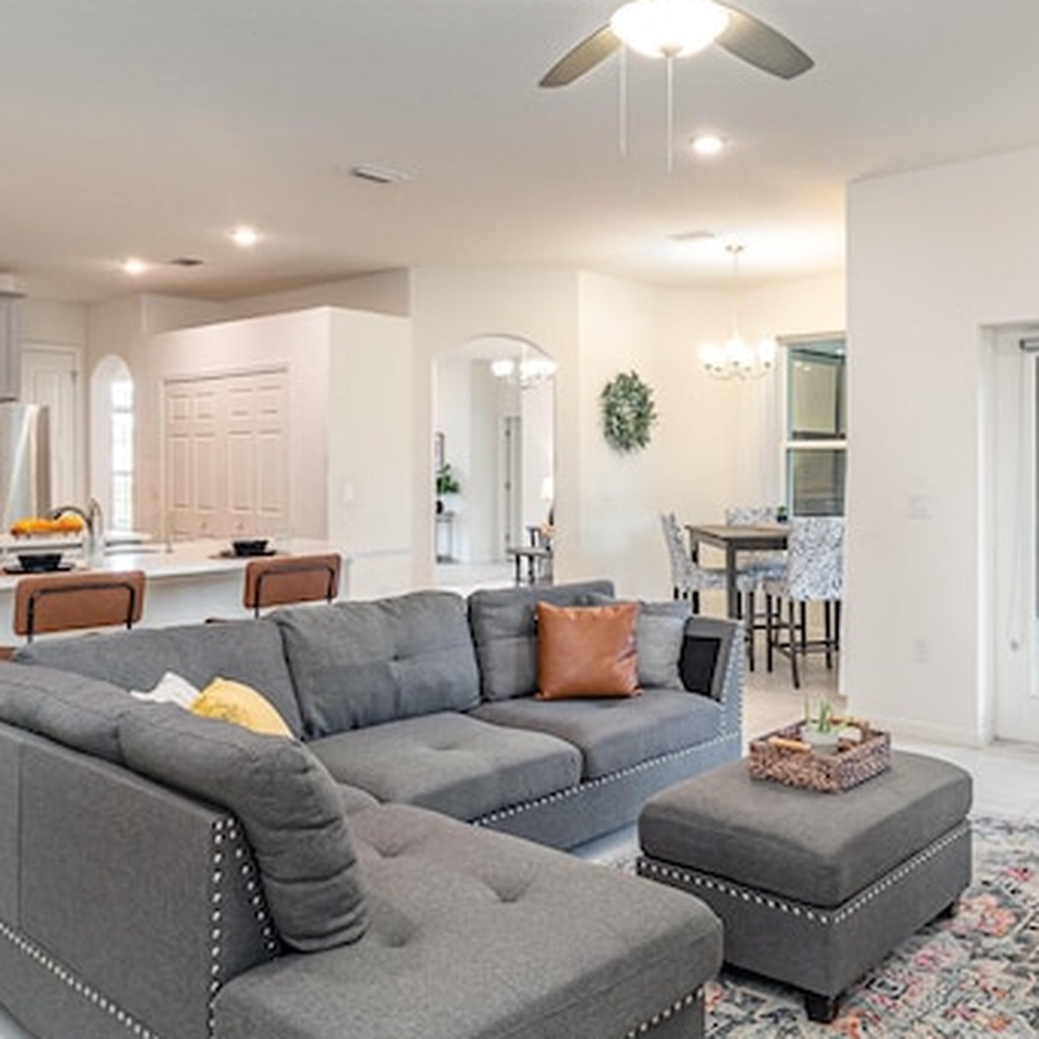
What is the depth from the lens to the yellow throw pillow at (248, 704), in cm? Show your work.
Edges: (190, 703), (294, 734)
True size across the line of sight ≈ 27.3 cm
Apparent size = √((294 − 190)² + (734 − 703)²) = 109 px
Focal length ≈ 1090 px
Distance = focal length × true size ÷ apparent size = 1090 × 27.3 ÷ 109 = 273.0 cm
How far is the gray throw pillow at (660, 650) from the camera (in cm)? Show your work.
Edges: (667, 600), (658, 689)
True size across the line of sight ≈ 36.5 cm
Apparent size = √((667 − 658)² + (689 − 600)²) = 89 px
Distance = focal length × true size ÷ apparent size = 1090 × 36.5 ÷ 89 = 447.0 cm
